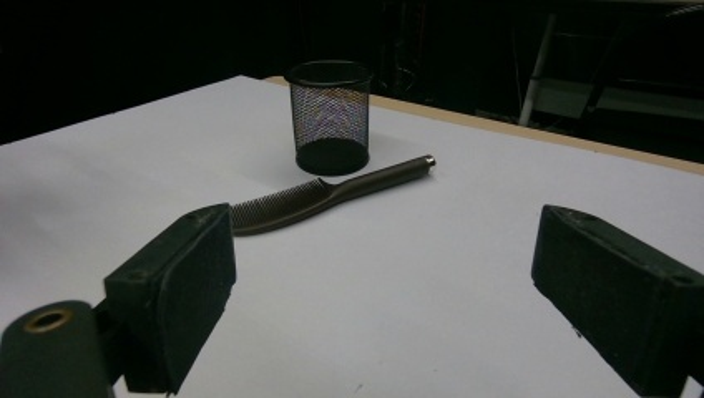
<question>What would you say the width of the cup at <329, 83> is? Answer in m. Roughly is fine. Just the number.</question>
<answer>0.08</answer>
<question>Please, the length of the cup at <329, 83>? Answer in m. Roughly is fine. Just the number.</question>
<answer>0.13</answer>
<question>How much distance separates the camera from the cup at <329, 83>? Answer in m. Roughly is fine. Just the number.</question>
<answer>0.32</answer>
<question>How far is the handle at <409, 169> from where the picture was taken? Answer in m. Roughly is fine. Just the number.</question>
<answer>0.36</answer>
